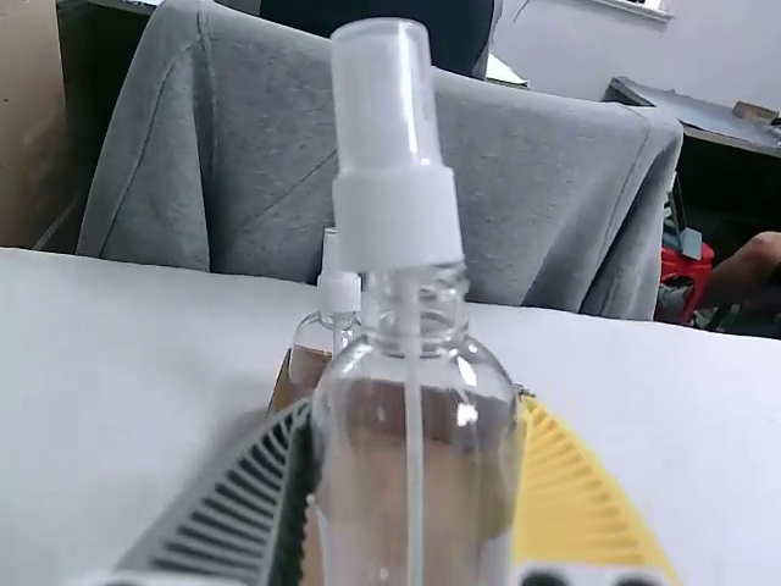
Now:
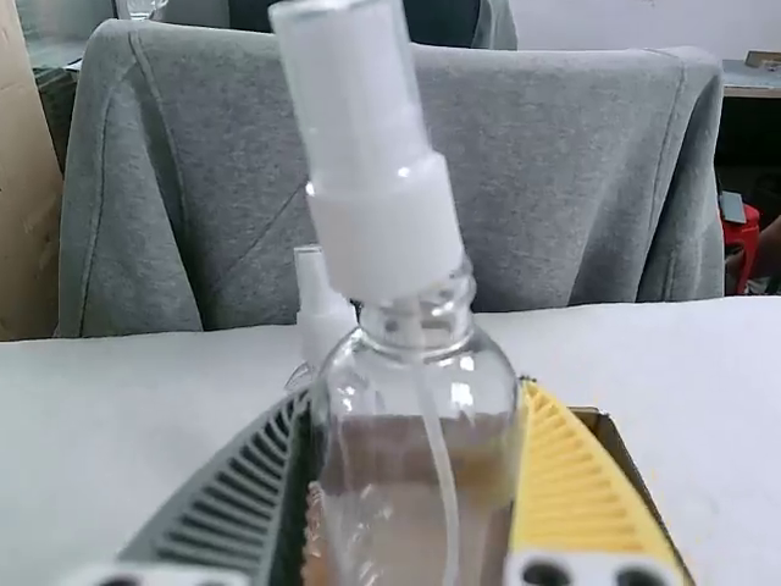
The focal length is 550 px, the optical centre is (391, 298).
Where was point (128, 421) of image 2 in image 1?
[150, 338]
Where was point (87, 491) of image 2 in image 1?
[117, 386]
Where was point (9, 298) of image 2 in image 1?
[5, 207]
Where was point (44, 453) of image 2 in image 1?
[80, 352]
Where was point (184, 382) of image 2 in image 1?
[197, 315]
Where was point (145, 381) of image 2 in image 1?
[164, 308]
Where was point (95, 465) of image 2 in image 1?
[123, 368]
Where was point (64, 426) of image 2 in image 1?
[96, 333]
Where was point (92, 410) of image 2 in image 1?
[119, 324]
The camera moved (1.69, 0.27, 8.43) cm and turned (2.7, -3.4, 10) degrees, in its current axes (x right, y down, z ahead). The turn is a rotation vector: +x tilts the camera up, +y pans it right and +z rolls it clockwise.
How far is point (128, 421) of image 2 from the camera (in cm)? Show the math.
Match in image 1: (150, 338)
Lens distortion: small
Corrected for the turn = (150, 338) rotated by (-2.7, 3.4, -10) degrees = (199, 401)
Disparity in x = 199 − 128 = 71 px
Pixels from centre = 199 − 391 = -192 px
Depth = (focal length × move right − pixels from centre × move ahead) / disparity = (550 × 1.69 − (-192) × 8.43) / 71 = (929.5 − (-1618.56)) / 71 = 2548.06 / 71 = 35.9 cm
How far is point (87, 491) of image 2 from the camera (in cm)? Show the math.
Match in image 1: (117, 386)
Lens distortion: small
Corrected for the turn = (117, 386) rotated by (-2.7, 3.4, -10) degrees = (175, 453)
Disparity in x = 175 − 87 = 88 px
Pixels from centre = 175 − 391 = -216 px
Depth = (focal length × move right − pixels from centre × move ahead) / disparity = (550 × 1.69 − (-216) × 8.43) / 88 = (929.5 − (-1820.88)) / 88 = 2750.38 / 88 = 31.3 cm
